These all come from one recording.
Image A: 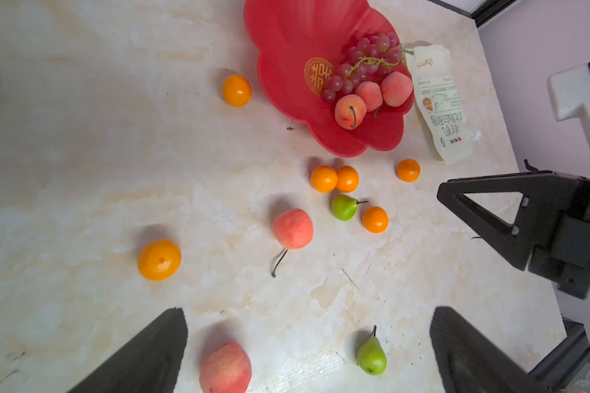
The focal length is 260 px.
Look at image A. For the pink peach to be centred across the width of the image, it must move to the left.
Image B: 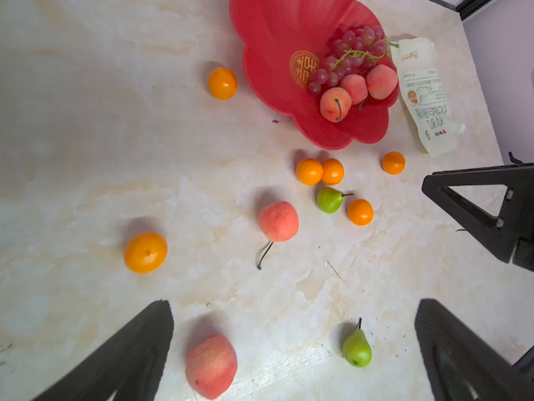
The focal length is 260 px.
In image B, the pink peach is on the right.
